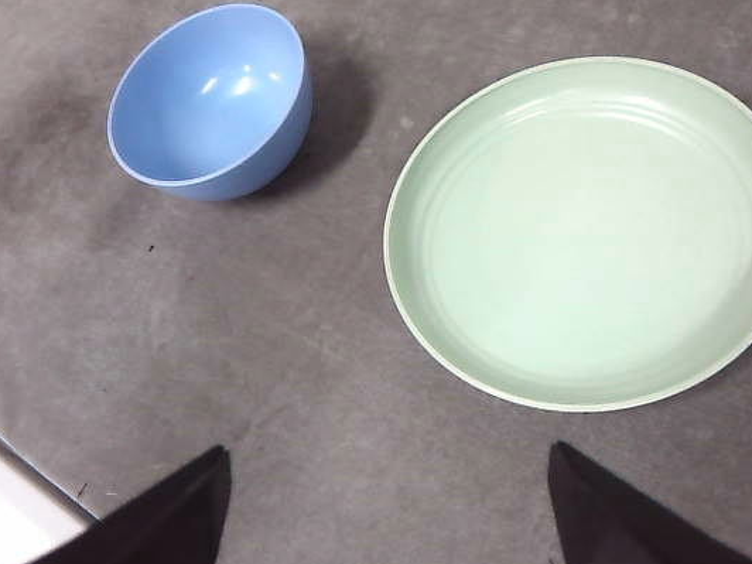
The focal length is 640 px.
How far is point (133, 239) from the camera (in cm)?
43.1
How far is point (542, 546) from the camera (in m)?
0.29
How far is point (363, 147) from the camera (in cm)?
40.7
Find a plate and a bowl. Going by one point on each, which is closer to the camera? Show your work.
Plate: pixel (592, 231), depth ≈ 33.9 cm
Bowl: pixel (211, 102), depth ≈ 44.3 cm
Compare the depths: 33.9 < 44.3
Closer to the camera: plate
